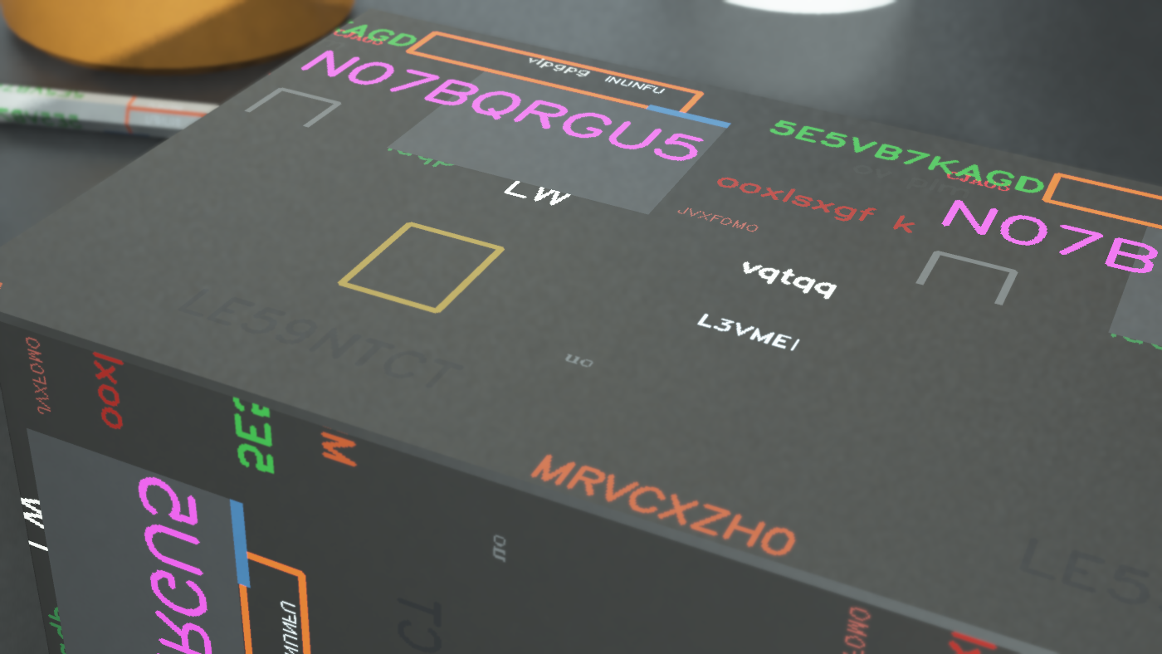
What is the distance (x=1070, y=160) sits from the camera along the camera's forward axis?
0.443m

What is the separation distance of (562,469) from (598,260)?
0.046 m

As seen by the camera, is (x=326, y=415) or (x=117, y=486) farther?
(x=117, y=486)

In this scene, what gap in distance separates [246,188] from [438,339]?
0.156 ft

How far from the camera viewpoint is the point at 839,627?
0.568 feet

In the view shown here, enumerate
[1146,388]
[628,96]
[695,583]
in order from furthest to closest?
1. [628,96]
2. [1146,388]
3. [695,583]

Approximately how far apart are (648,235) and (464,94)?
51 millimetres

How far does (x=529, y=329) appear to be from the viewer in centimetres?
20.9

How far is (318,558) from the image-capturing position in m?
0.203

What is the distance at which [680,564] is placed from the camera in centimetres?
17.8

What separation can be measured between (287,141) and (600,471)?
9.0 centimetres

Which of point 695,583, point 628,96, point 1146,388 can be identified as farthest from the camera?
point 628,96

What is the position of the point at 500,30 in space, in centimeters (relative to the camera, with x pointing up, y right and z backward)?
(8.9, -2.4, -50.1)

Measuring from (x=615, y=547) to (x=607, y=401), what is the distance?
2.2 centimetres

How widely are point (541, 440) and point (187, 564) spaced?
2.18 inches

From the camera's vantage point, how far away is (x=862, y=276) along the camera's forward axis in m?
0.223

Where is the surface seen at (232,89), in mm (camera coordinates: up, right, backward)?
(65, -95, -459)

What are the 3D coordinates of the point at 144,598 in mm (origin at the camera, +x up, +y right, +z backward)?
(-36, -58, -223)

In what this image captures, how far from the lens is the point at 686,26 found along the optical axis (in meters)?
0.509

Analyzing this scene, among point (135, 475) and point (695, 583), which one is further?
point (135, 475)

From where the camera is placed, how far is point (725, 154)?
25.1cm

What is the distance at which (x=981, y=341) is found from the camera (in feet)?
0.691
